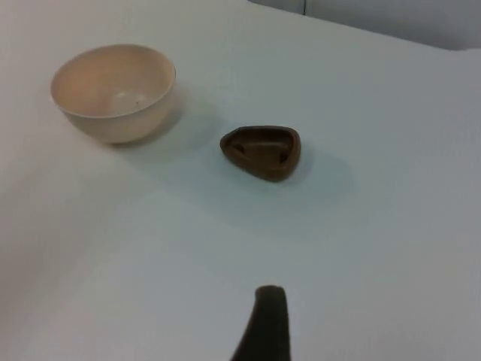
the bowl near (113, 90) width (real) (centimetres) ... 13.8
